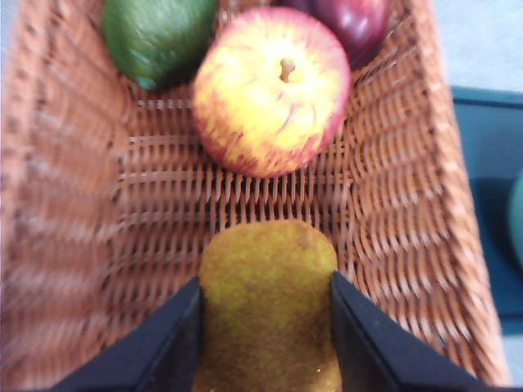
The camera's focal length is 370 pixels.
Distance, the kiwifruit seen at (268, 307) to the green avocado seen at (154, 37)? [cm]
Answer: 13.8 cm.
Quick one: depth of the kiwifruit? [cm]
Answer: 10.3 cm.
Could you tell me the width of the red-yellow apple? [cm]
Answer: 6.4 cm.
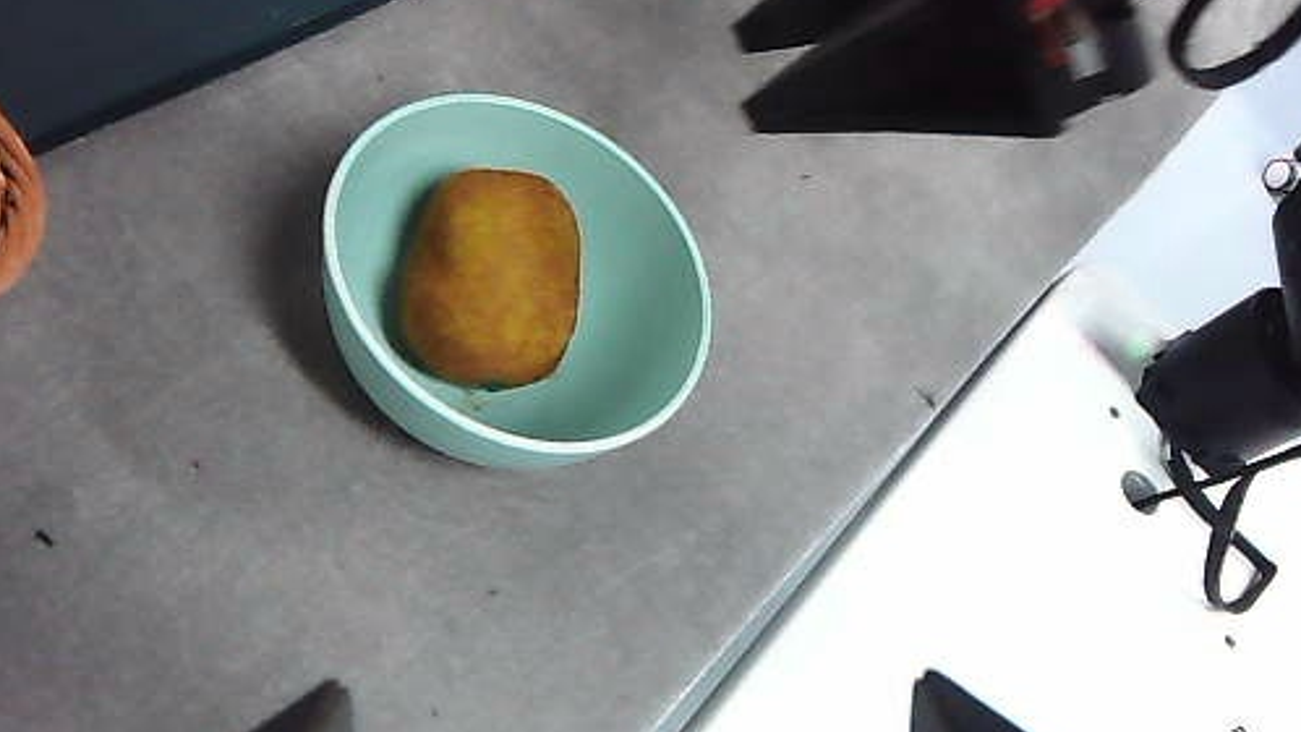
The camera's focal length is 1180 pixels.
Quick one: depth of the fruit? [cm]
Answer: 35.2 cm.
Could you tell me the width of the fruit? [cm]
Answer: 5.5 cm.
